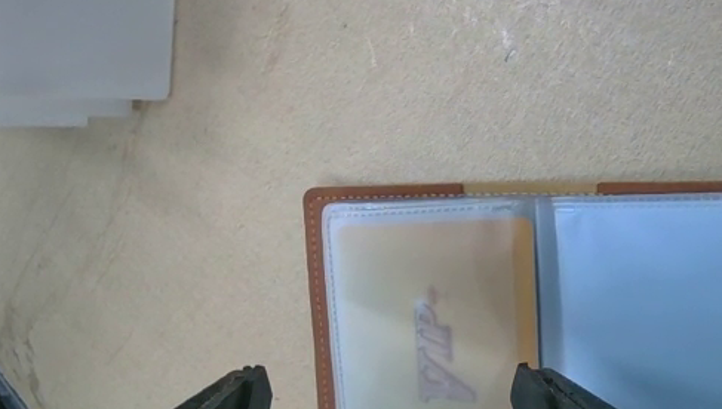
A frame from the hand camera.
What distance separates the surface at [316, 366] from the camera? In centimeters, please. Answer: Approx. 23 cm.
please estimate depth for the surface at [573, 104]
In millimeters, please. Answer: Approx. 172 mm.
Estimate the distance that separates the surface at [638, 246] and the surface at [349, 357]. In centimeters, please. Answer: Approx. 8 cm.
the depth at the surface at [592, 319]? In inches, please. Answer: Approx. 6 in.
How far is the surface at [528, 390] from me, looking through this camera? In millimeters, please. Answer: Approx. 124 mm.
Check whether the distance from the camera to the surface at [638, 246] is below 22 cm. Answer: Yes.
